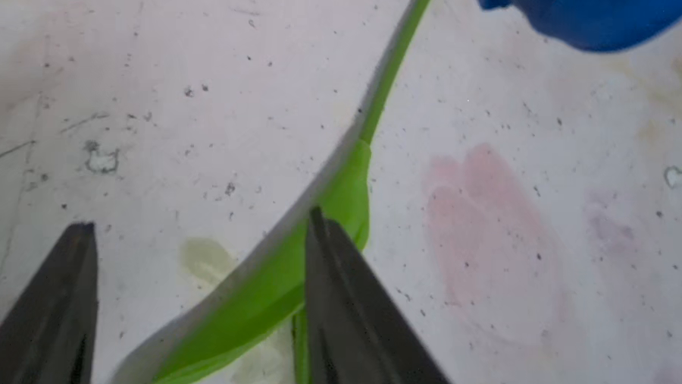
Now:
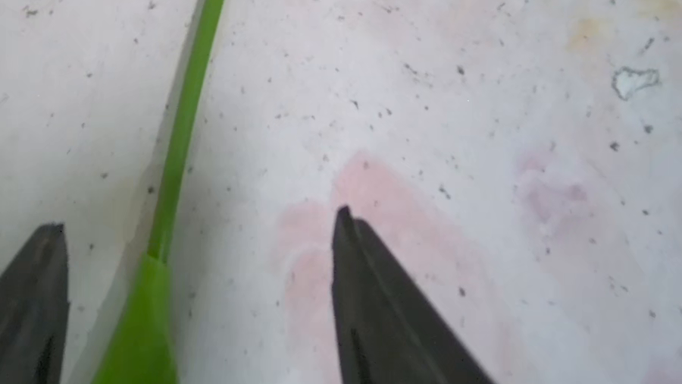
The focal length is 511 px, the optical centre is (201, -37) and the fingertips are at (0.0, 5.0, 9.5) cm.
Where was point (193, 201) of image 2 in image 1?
[383, 127]
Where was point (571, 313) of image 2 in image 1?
[612, 305]
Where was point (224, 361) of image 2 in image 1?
[386, 226]
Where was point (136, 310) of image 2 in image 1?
[349, 167]
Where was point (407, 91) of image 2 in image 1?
[522, 119]
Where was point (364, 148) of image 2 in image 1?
[490, 142]
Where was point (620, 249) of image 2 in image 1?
[652, 281]
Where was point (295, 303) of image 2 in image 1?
[433, 214]
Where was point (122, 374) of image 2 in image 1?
[340, 196]
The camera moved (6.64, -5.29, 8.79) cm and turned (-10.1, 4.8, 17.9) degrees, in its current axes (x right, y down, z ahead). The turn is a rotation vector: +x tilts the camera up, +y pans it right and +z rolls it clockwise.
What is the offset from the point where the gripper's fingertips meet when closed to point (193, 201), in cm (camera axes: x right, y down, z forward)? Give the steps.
Match in image 1: (383, 127)
Lens distortion: small
With the camera's turn undone = (383, 127) rotated by (10.1, -4.8, -17.9) degrees = (357, -23)
Parallax in y = -23 − 201 = -224 px
Pixels from centre = -23 − (-37) = 14 px
Depth = (focal length × move down − pixels from centre × move ahead) / parallax = (511 × (-5.29) − 14 × 8.79) / (-224) = (-2703.19 − 123.06) / (-224) = -2826.25 / (-224) = 12.6 cm
Right of the camera ≈ -0.2 cm
Down from the camera ≈ 5.5 cm
Offset = (right, down, depth) − fingertips = (-0.2, 5.5, 12.6) − (0.0, 5.0, 9.5) = (-0.2, 0.5, 3.1) cm
Is that point where the fingertips would close? no
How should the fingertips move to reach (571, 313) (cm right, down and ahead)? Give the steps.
Match in image 1: (612, 305)
Lens distortion: small
With the camera's turn undone = (612, 305) rotated by (10.1, -4.8, -17.9) degrees = (580, 59)
Parallax in y = 59 − 313 = -254 px
Pixels from centre = 59 − (-37) = 96 px
Depth = (focal length × move down − pixels from centre × move ahead) / parallax = (511 × (-5.29) − 96 × 8.79) / (-254) = (-2703.19 − 843.84) / (-254) = -3547.03 / (-254) = 14.0 cm
Right of the camera ≈ 10.2 cm
Down from the camera ≈ 9.0 cm
Offset = (right, down, depth) − fingertips = (10.2, 9.0, 14.0) − (0.0, 5.0, 9.5) = (10.2, 4.0, 4.5) cm
Is that point where the fingertips would close? no
